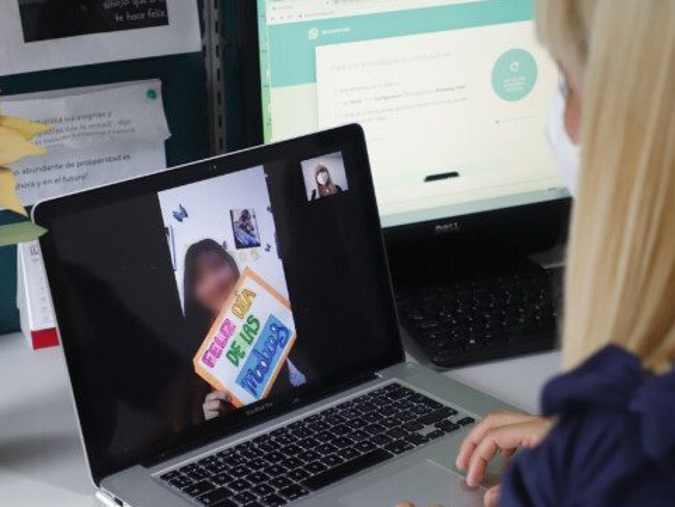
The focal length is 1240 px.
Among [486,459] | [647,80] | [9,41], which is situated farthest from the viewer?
[9,41]

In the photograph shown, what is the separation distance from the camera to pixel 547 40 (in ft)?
2.57

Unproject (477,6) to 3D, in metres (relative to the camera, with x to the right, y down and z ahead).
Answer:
(0.15, -0.26, 1.33)

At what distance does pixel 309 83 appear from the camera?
4.19 ft

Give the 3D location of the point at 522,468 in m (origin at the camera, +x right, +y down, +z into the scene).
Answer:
(0.11, 0.13, 0.75)

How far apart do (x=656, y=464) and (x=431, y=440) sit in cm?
44

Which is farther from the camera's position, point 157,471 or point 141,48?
point 141,48

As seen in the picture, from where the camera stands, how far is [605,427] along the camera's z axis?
27.4 inches

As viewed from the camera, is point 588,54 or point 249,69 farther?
point 249,69

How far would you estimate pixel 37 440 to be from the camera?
1.12 metres

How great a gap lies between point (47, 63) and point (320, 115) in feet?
0.93

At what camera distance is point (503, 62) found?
1.36 m

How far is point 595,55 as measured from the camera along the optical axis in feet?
2.41

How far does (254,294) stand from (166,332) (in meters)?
0.10

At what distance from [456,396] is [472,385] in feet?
0.19

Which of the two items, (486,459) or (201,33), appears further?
(201,33)

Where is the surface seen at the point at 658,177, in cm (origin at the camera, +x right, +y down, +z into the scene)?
(18, -4, 72)

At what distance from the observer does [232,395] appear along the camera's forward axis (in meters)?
1.11

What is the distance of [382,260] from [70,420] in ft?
1.11

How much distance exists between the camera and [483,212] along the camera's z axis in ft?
4.56

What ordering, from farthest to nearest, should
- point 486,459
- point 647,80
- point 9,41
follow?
point 9,41 → point 486,459 → point 647,80

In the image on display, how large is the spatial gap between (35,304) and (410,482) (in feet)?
1.53

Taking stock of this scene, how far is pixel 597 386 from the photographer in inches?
27.5
